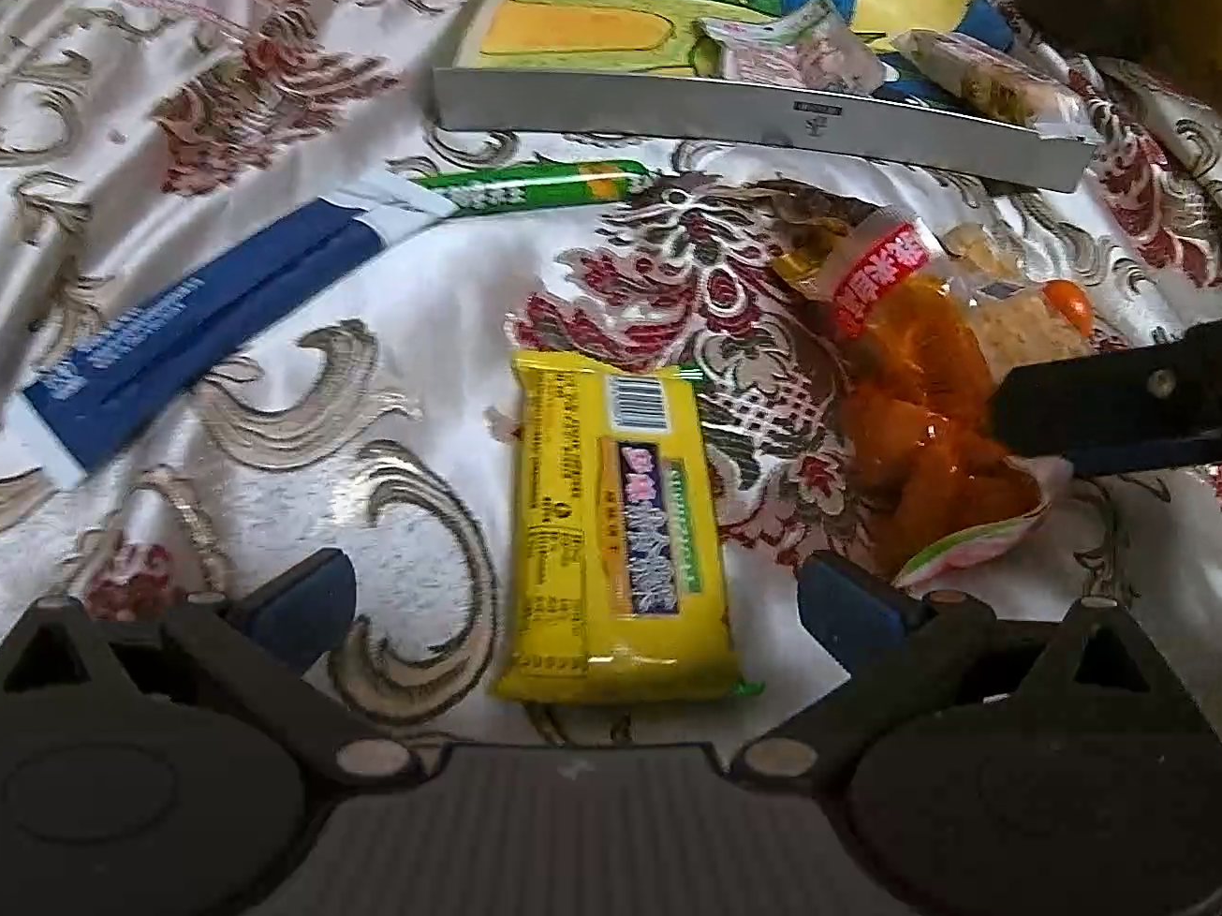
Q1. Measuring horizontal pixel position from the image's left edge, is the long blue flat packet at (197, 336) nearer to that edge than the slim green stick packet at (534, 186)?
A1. Yes

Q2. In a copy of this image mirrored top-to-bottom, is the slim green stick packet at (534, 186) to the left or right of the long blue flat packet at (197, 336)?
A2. Right

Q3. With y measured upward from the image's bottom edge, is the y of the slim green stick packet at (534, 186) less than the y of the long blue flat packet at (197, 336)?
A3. No

